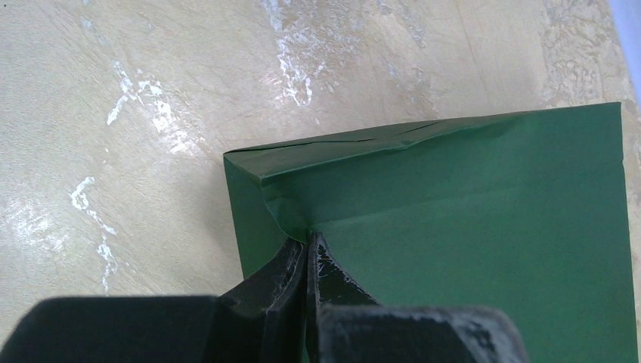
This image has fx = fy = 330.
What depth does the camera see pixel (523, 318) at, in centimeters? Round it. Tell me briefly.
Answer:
The picture puts pixel (523, 318) at a depth of 19 centimetres.
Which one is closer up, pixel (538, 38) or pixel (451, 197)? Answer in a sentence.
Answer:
Between pixel (451, 197) and pixel (538, 38), the nearer to the camera turns out to be pixel (451, 197).
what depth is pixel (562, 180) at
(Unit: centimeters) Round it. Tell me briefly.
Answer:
Pixel (562, 180) has a depth from the camera of 20 centimetres.
